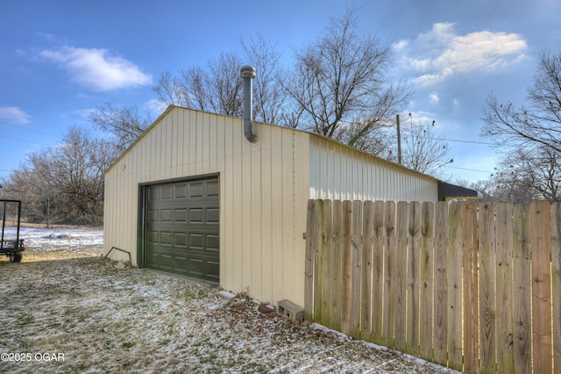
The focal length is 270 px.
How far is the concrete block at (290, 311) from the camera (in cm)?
365.6
